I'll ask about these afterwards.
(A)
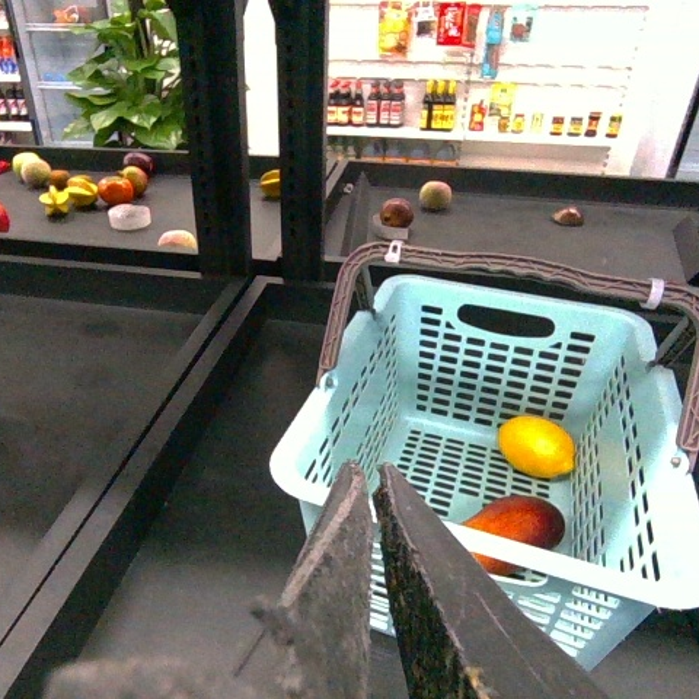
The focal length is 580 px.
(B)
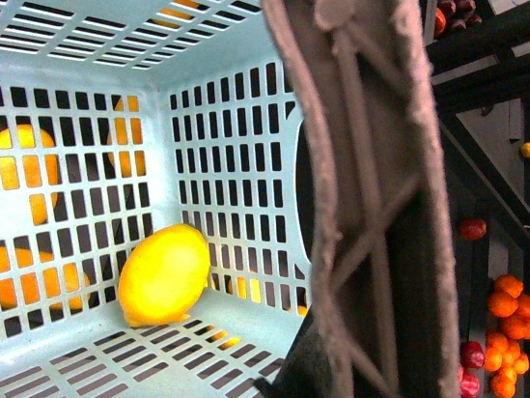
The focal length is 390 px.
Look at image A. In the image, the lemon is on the right.
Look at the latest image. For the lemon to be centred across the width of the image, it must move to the right.
